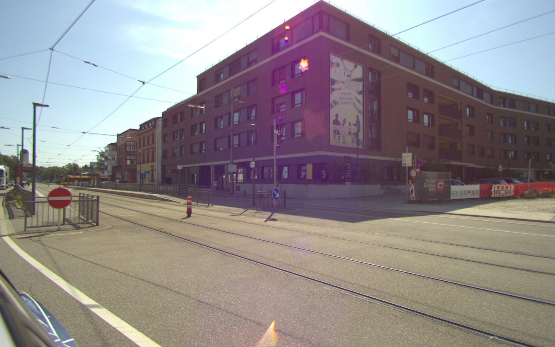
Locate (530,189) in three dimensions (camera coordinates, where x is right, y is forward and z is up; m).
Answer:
(19.89, 22.31, -1.28)

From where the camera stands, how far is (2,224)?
9525mm

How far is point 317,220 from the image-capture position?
10871 mm

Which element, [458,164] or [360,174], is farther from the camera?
[458,164]

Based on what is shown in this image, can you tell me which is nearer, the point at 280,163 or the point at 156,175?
the point at 280,163

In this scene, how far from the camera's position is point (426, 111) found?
36743 millimetres

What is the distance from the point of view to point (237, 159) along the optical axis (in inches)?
1403

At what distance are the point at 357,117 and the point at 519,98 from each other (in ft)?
149

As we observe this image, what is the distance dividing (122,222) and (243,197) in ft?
57.3

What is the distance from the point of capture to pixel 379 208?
17502 mm

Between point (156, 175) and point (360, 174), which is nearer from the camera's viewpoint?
point (360, 174)

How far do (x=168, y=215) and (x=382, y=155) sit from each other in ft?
80.8

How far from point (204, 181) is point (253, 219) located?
3408cm

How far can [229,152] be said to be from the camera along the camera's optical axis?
122 feet

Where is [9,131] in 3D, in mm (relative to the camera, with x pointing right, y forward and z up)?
(-35769, 39202, 5435)

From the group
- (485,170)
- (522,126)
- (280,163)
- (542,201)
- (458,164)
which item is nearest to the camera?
(542,201)

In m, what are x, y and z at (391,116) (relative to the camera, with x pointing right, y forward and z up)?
(13.17, 32.10, 6.09)

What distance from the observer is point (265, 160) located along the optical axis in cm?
3141

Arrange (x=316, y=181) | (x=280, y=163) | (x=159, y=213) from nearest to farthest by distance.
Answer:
1. (x=159, y=213)
2. (x=316, y=181)
3. (x=280, y=163)

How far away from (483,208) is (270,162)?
1931cm

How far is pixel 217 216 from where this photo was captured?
12.7 metres

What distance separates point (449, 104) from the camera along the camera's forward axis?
44257mm

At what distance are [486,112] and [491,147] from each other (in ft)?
19.6
